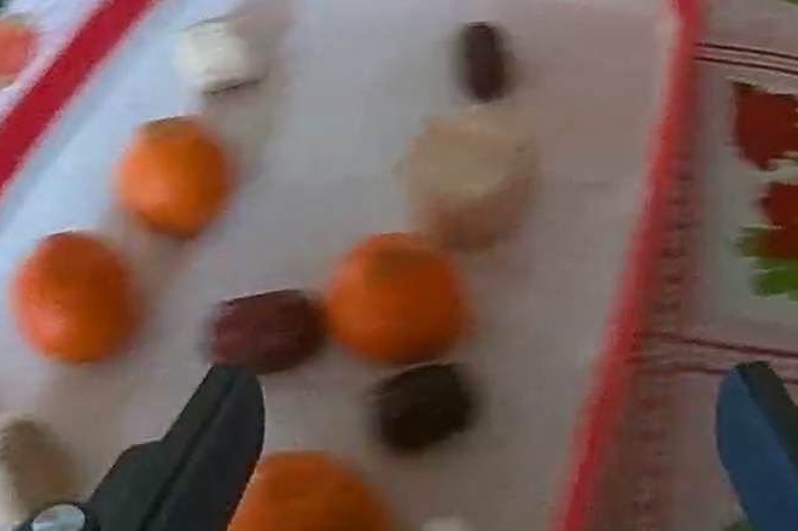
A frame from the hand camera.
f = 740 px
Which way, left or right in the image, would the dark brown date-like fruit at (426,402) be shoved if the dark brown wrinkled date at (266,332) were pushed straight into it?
right
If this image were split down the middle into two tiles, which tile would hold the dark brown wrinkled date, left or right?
left
